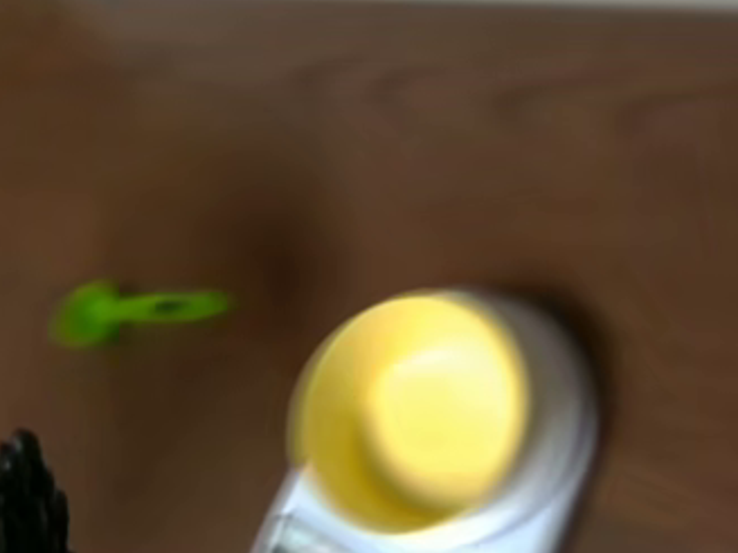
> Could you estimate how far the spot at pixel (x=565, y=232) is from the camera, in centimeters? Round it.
45 centimeters.
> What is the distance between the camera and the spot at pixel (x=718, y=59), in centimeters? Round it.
Roughly 46 centimeters.
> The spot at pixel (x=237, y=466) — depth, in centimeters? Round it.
It's about 49 centimeters away.
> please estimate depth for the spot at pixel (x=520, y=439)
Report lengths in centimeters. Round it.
Roughly 32 centimeters from the viewpoint.
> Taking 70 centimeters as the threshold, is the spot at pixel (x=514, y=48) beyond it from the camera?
no
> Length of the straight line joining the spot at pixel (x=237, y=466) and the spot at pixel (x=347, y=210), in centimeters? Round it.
About 19 centimeters.
